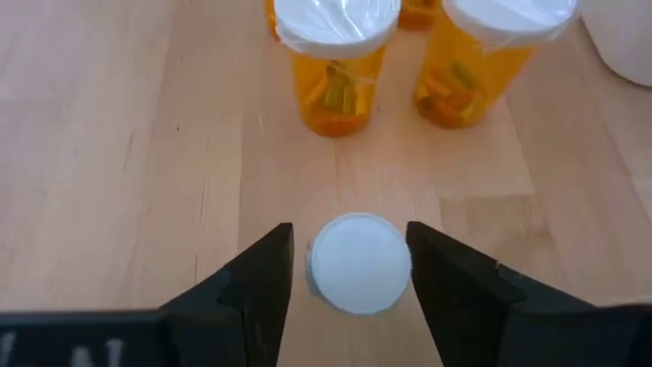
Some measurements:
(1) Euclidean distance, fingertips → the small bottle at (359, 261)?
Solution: roughly 1.0 in
